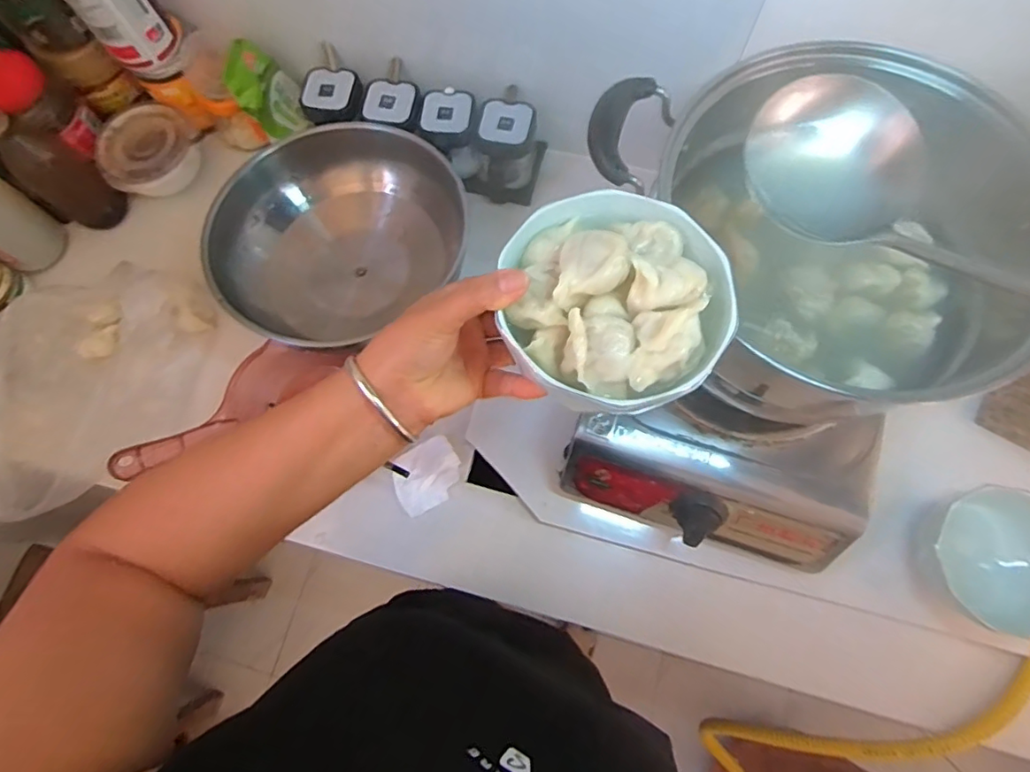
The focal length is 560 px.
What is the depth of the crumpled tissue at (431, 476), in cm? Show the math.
Endpoints: (395, 495), (458, 455)
Real size ≈ 8.7 cm
Size in the image = √((458 - 395)² + (495 - 455)²) = 75 px
Depth = focal length × real size / size in the image = 560 × 8.7 / 75 = 65.0 cm
